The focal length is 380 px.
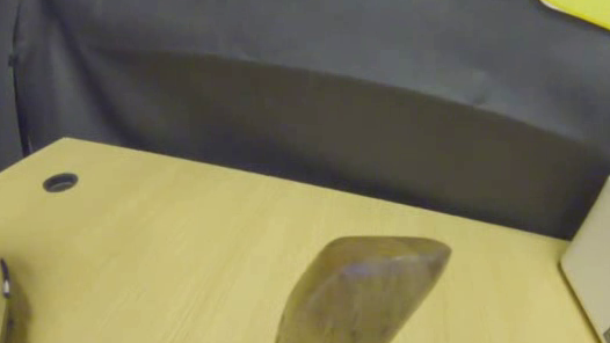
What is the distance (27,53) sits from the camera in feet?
2.240

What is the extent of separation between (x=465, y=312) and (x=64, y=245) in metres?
0.442

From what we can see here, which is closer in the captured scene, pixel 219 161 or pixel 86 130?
pixel 219 161

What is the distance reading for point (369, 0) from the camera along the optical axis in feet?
1.489

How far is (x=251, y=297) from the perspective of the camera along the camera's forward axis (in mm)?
328

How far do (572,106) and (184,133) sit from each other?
0.598 m

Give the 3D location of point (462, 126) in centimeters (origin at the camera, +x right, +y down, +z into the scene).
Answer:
(20.6, -7.5, 47.5)

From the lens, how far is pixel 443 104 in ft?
1.542

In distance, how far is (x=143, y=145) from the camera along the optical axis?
69.1 cm

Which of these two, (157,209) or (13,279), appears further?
(157,209)

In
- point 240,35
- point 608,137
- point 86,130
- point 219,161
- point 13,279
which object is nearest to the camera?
point 13,279

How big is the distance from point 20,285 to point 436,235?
49.4 cm

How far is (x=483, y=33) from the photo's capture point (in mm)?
417

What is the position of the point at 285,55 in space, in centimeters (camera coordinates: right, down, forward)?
(-2.6, -18.9, 51.7)

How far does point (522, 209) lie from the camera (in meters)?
0.498

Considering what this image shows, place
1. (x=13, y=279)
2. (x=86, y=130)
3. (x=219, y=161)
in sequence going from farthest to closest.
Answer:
(x=86, y=130)
(x=219, y=161)
(x=13, y=279)

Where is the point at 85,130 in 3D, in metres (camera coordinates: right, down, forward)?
(-0.472, -0.124, 0.731)

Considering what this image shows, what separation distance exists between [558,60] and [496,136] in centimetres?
14.8

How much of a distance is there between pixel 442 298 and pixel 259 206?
25.7 cm

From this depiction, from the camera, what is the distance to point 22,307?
0.862 ft

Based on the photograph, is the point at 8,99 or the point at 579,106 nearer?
the point at 579,106

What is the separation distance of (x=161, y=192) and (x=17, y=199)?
0.227 meters

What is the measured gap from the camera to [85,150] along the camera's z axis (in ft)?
2.019
